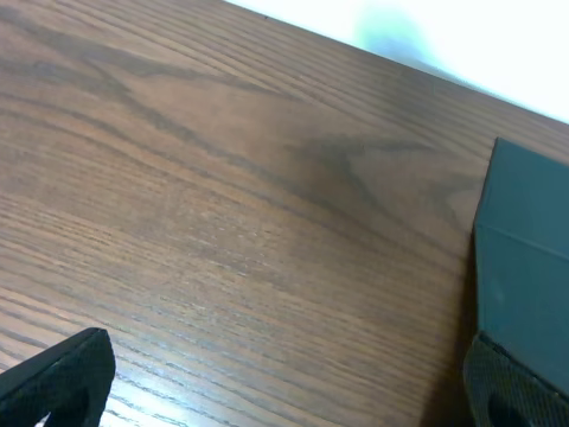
Is point (56, 237) farther from the camera than point (536, 103), or is it the other way around? point (536, 103)
Compute the depth of point (453, 330) in camera coordinates. 280 millimeters
Could you work out the distance between point (120, 374) and point (536, 103)? 397 millimeters
What's the depth to point (427, 224)? 296 millimeters
Estimate, in the real 3D scene, the distance from point (453, 330) to point (427, 224). 80 millimeters
distance camera point (120, 374) 255 millimeters
How far back from the lens is point (116, 269)? 270 millimeters
What depth does the camera see point (45, 282) at? 264 millimeters
